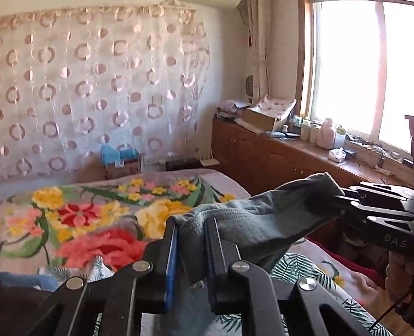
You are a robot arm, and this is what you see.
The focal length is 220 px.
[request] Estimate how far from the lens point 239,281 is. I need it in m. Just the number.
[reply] 0.071
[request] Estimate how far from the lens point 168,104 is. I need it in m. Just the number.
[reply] 1.912
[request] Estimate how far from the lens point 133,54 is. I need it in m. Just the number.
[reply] 1.593
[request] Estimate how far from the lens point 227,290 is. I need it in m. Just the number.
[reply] 0.069
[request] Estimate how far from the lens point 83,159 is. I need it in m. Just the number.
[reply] 1.688
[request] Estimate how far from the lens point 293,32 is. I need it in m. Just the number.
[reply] 1.630
